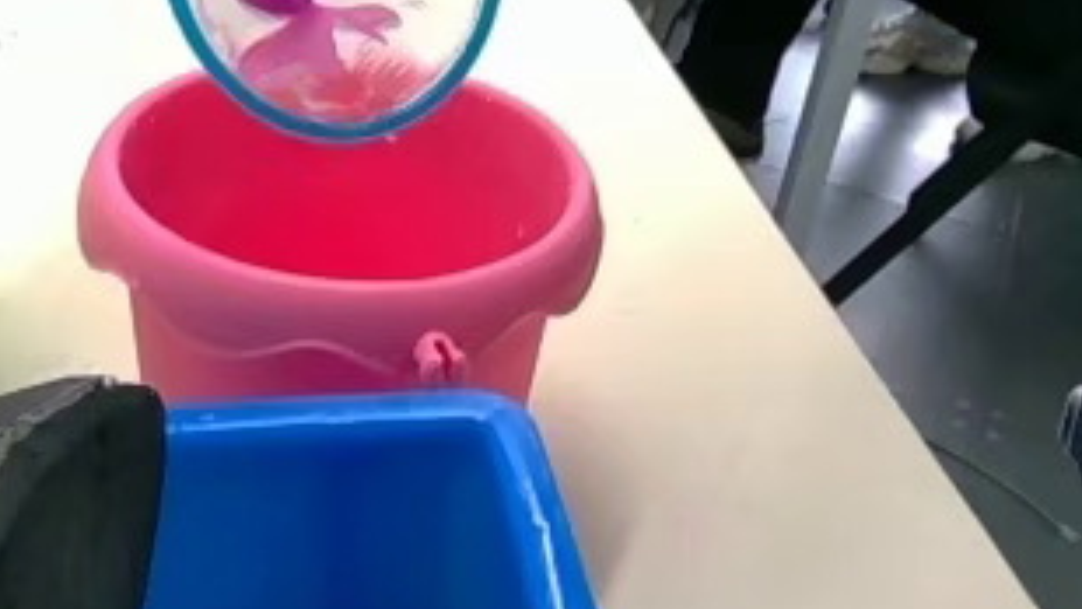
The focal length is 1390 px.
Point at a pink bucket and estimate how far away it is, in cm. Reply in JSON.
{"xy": [442, 302], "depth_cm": 28.7}
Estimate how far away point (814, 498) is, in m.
0.38
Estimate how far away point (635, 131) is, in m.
0.55
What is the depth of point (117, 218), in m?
0.30
